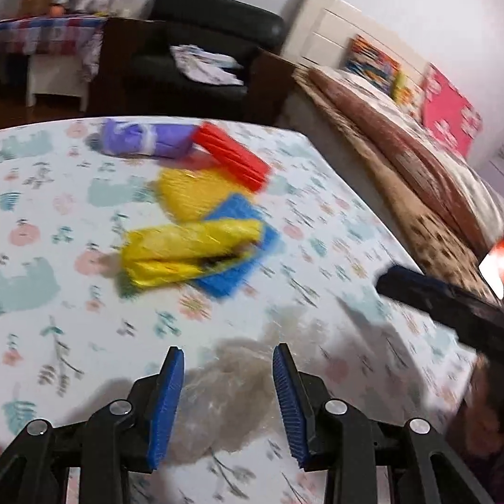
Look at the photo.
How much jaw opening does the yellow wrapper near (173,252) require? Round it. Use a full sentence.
A gripper closing on the yellow wrapper near (173,252) needs an opening of about 0.03m.
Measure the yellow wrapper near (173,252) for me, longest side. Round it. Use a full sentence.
The estimate for the length of the yellow wrapper near (173,252) is 0.09m.
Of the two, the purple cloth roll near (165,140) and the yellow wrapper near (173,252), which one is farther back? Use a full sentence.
Comparing how far the purple cloth roll near (165,140) and the yellow wrapper near (173,252) are from the camera, the farther is the purple cloth roll.
